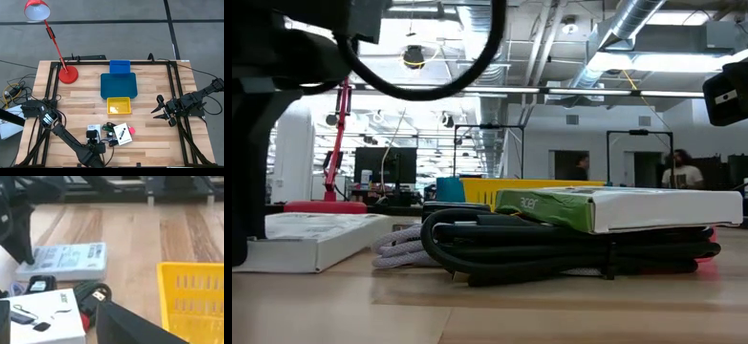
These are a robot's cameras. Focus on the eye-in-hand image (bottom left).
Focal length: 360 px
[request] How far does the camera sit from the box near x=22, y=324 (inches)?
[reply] ~12.2in
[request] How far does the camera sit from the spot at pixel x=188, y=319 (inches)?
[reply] ~15.6in
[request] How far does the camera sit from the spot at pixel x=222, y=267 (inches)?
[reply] ~15.5in
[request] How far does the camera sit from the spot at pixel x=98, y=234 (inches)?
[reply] ~24.1in
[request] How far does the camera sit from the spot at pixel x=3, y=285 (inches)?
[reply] ~18.0in
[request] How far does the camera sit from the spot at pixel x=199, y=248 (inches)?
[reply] ~22.0in
